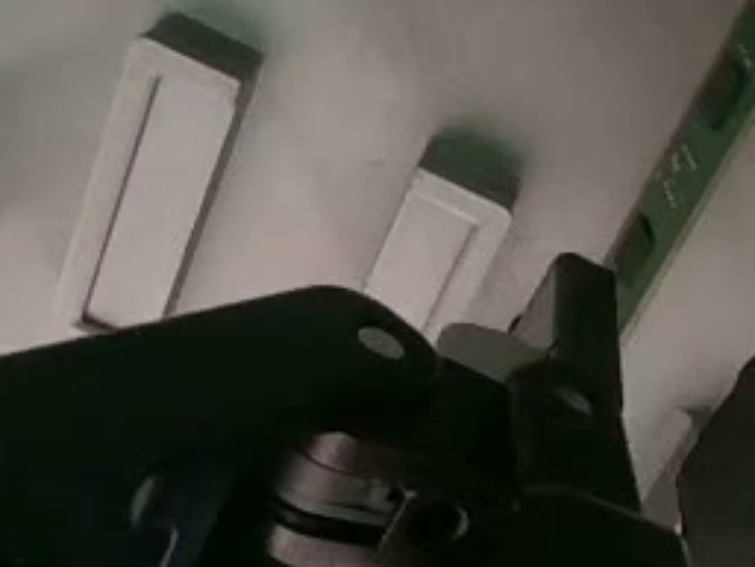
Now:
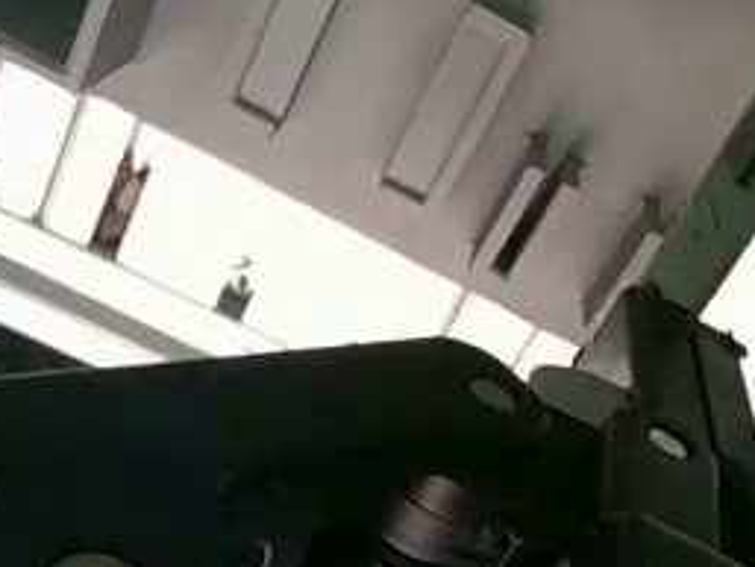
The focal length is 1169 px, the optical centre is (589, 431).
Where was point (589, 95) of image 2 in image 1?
hidden
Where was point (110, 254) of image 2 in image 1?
out of view
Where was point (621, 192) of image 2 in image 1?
[655, 403]
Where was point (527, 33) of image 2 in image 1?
[505, 209]
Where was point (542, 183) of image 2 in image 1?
hidden
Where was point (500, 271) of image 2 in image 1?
hidden
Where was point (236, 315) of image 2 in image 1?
out of view
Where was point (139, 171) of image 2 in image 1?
out of view
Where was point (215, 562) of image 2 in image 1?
on the gripper
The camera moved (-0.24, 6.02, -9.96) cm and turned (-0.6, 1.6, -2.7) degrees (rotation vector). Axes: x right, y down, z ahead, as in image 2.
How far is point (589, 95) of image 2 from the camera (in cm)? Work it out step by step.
Match in image 1: hidden, so can't triangulate
Depth by eye ≈ 31.0 cm
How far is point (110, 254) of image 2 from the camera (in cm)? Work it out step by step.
Match in image 1: out of view, so can't triangulate
Depth by eye ≈ 34.5 cm
